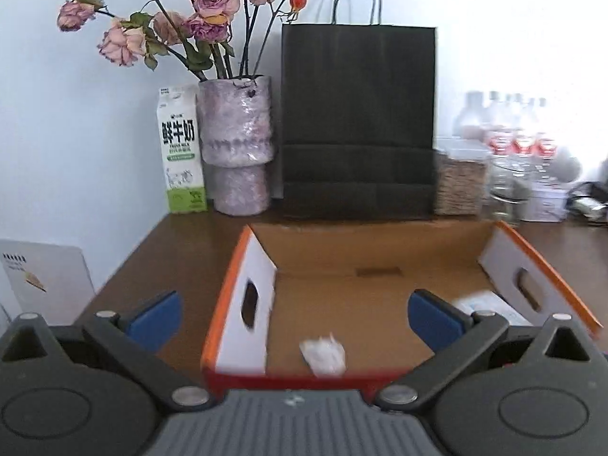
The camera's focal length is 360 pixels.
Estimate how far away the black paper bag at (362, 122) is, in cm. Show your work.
Actual size ≈ 25.5 cm
Opposite edges: (280, 121), (434, 123)
Size in pixels = √((434 − 280)² + (123 − 121)²) = 154 px
Distance = focal length × actual size / size in pixels = 360 × 25.5 / 154 = 59.6 cm
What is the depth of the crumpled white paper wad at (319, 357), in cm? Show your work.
Actual size ≈ 3.7 cm
Opposite edges: (304, 361), (345, 353)
Size in pixels = √((345 − 304)² + (361 − 353)²) = 42 px
Distance = focal length × actual size / size in pixels = 360 × 3.7 / 42 = 31.7 cm
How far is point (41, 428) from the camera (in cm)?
4.0
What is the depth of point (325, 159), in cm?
58.9
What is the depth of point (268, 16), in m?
0.593
